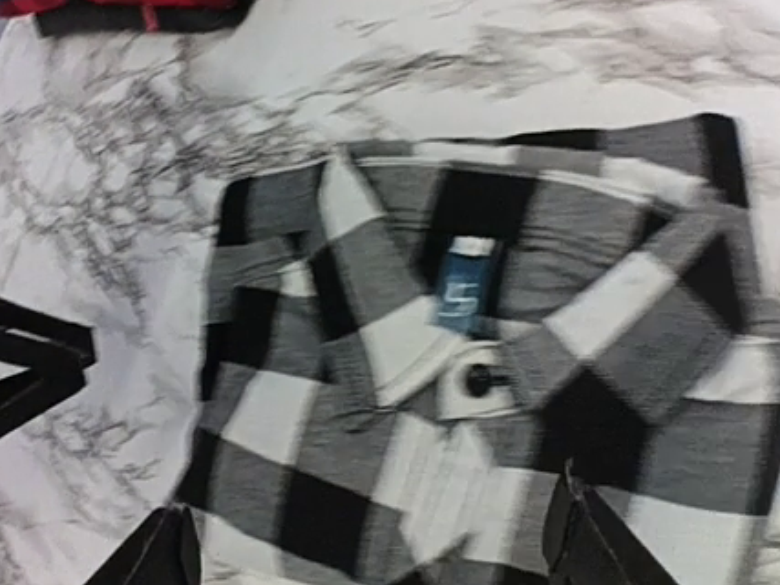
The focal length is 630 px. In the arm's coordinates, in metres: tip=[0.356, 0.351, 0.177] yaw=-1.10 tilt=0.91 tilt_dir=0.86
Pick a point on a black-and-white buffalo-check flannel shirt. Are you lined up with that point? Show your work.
Black-and-white buffalo-check flannel shirt: at (384, 452)
Spot straight below the gripper: (510, 486)
Gap right in the picture ≈ -0.046 m
Gap up in the picture ≈ 0.014 m
Picture right, in the arm's axes = (cos(yaw), sin(yaw)) = (cos(-1.10), sin(-1.10)) = (0.454, -0.891)
Picture up, in the arm's axes = (-sin(yaw), cos(yaw)) = (0.891, 0.454)
Move = gap right · picture right + gap up · picture up = -0.046 · (0.454, -0.891) + 0.014 · (0.891, 0.454) = (-0.008, 0.047) m
New position = tip + move = (0.356, 0.351) + (-0.008, 0.047) = (0.348, 0.398) m
Length of the move = √((-0.008)² + 0.047²) = 0.048 m
Lined up (within 0.02 m)? 0.048 ≥ 0.02, so no
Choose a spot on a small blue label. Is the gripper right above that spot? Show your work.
Small blue label: at (468, 260)
Spot straight below the gripper: (510, 486)
Gap right in the picture ≈ -0.010 m
Gap up in the picture ≈ 0.080 m
Picture right, in the arm's axes = (cos(yaw), sin(yaw)) = (cos(-1.10), sin(-1.10)) = (0.454, -0.891)
Picture up, in the arm's axes = (-sin(yaw), cos(yaw)) = (0.891, 0.454)
Move = gap right · picture right + gap up · picture up = -0.010 · (0.454, -0.891) + 0.080 · (0.891, 0.454) = (0.067, 0.045) m
New position = tip + move = (0.356, 0.351) + (0.067, 0.045) = (0.423, 0.396) m
Length of the move = √(0.067² + 0.045²) = 0.081 m
Lined up (within 0.02 m)? 0.081 ≥ 0.02, so no
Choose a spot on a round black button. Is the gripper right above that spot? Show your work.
Round black button: at (477, 381)
Spot straight below the gripper: (510, 486)
Gap right in the picture ≈ -0.010 m
Gap up in the picture ≈ 0.038 m
Picture right, in the arm's axes = (cos(yaw), sin(yaw)) = (cos(-1.10), sin(-1.10)) = (0.454, -0.891)
Picture up, in the arm's axes = (-sin(yaw), cos(yaw)) = (0.891, 0.454)
Move = gap right · picture right + gap up · picture up = -0.010 · (0.454, -0.891) + 0.038 · (0.891, 0.454) = (0.029, 0.026) m
New position = tip + move = (0.356, 0.351) + (0.029, 0.026) = (0.385, 0.377) m
Length of the move = √(0.029² + 0.026²) = 0.039 m
Lined up (within 0.02 m)? 0.039 ≥ 0.02, so no
